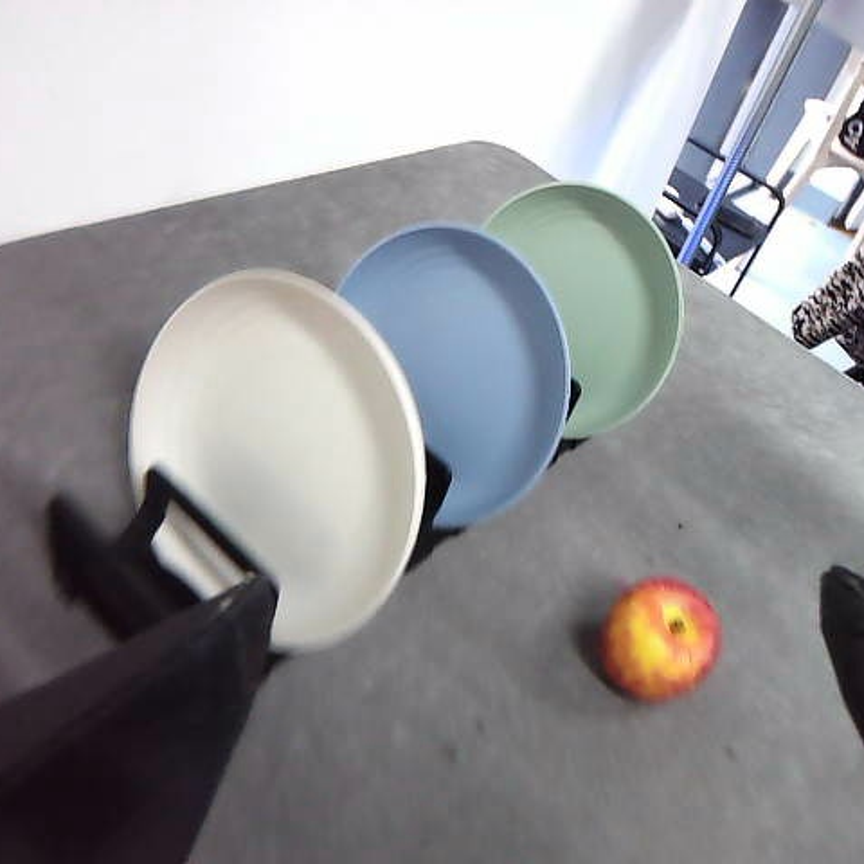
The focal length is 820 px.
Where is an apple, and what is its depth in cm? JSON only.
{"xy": [661, 638], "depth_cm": 50.2}
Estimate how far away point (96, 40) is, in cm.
62.3
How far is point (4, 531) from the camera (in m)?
0.490
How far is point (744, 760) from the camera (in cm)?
53.1
